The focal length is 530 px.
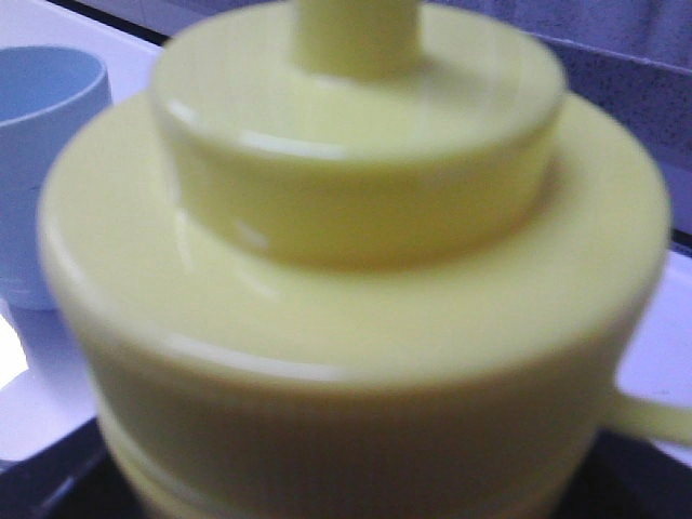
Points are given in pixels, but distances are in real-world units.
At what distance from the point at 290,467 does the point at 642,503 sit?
0.140 ft

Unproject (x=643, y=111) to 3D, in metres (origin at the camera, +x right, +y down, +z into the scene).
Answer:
(0.152, -0.068, 0.271)

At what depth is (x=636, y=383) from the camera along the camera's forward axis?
0.763 feet

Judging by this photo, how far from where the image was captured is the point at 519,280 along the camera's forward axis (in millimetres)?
67

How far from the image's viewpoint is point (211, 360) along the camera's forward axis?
2.16 inches

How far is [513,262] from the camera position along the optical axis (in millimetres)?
68

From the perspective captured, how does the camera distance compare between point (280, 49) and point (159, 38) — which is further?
point (159, 38)

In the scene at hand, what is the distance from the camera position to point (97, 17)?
2.162 ft

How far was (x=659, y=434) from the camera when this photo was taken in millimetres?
172

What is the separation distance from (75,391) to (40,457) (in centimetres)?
13.4

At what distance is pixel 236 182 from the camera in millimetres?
62

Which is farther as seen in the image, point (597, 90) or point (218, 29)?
point (597, 90)

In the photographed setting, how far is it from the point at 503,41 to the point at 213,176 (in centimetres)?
7.0

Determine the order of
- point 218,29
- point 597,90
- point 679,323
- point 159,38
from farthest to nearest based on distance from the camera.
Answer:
point 159,38 → point 597,90 → point 679,323 → point 218,29

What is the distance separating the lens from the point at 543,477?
0.075 meters

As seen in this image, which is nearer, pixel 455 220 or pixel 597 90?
pixel 455 220

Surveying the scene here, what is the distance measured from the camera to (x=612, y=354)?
0.119 metres

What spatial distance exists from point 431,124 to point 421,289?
0.069 ft

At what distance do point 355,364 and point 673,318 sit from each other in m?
0.262

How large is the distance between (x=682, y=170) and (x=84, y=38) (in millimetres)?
593

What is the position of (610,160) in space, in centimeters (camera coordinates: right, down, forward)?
(5.3, -1.7, 10.6)

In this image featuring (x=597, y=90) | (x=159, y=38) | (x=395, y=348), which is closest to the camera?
(x=395, y=348)

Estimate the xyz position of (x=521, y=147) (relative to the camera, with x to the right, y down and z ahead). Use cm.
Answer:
(2.4, -1.3, 7.2)
